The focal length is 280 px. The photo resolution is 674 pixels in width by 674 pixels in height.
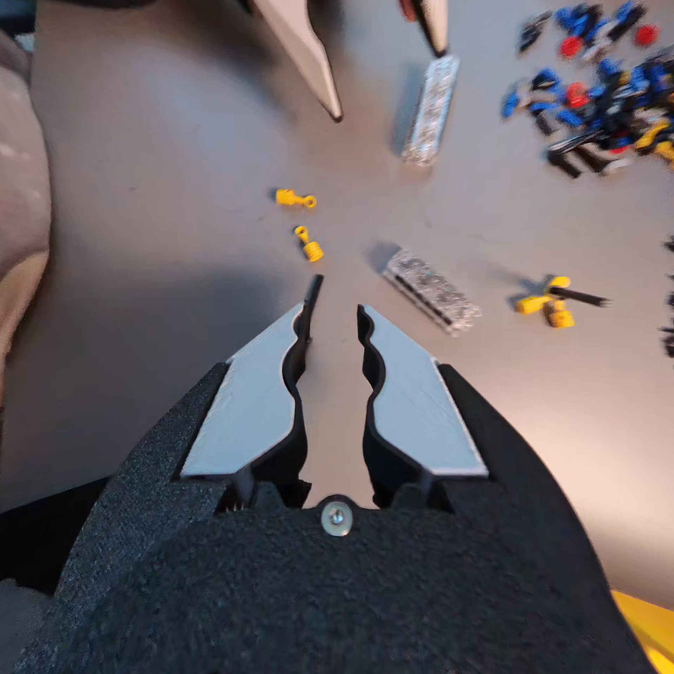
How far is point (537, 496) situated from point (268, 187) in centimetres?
22.6

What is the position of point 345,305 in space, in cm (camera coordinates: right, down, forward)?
(0.6, -2.2, 19.8)

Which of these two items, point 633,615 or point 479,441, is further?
point 633,615

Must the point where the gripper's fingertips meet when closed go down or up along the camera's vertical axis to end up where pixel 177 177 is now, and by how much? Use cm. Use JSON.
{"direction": "up", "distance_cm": 10.5}

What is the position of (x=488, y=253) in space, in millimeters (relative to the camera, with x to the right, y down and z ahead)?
(104, -57, 195)

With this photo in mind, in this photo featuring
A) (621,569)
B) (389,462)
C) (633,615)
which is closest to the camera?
(389,462)

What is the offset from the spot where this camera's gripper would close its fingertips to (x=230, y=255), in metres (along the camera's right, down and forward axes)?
(-0.077, -0.045, 0.052)

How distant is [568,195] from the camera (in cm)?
19.4

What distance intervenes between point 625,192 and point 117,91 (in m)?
0.380

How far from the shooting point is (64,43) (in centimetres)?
22.6

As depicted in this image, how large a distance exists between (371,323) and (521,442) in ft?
0.217

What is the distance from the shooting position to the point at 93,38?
0.739 ft

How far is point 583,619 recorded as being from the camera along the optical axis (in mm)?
44

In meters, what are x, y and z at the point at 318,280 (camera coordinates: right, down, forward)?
(-0.013, -0.039, 0.196)

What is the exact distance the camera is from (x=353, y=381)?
0.193 metres

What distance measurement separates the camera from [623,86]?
0.190 m

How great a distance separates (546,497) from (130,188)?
0.292 meters

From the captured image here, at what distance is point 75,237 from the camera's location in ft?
0.698

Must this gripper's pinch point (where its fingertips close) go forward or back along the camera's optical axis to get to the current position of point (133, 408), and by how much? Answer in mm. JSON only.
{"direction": "forward", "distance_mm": 47}

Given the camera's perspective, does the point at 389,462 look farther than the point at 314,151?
No

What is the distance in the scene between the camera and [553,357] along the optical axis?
0.611ft

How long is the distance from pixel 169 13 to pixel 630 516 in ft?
1.595

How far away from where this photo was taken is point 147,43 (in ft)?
0.730

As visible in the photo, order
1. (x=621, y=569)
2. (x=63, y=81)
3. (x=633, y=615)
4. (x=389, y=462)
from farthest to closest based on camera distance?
(x=63, y=81) > (x=621, y=569) > (x=633, y=615) > (x=389, y=462)

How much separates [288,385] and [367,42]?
0.887 ft

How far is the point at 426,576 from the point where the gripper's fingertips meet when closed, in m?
0.121

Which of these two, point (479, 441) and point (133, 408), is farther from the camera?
point (133, 408)
